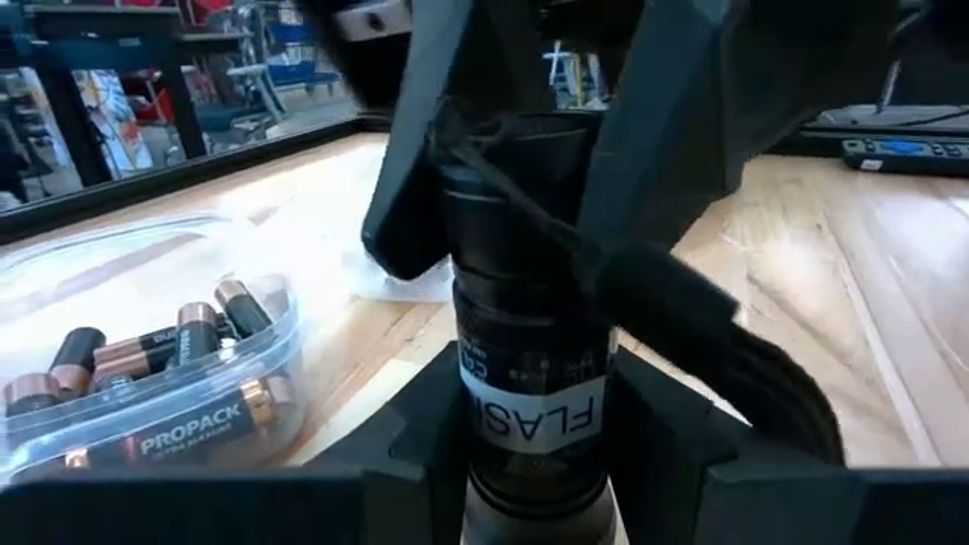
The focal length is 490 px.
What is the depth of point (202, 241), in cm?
32.6
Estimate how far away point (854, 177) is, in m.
0.398
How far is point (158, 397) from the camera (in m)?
0.140
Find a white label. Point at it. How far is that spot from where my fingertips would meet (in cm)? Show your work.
Where the fingertips would meet: pixel (534, 363), depth ≈ 11.0 cm
White label: pixel (530, 424), depth ≈ 7.7 cm
Forward = object depth − fingertip depth = 7.7 − 11.0 = -3.3 cm
Right of the fingertips ≈ -0.4 cm
Down from the fingertips ≈ 0.4 cm
Straight-line distance = √(forward² + right² + down²) = √((-3.3)² + (-0.4)² + 0.4²) = 3.3 cm
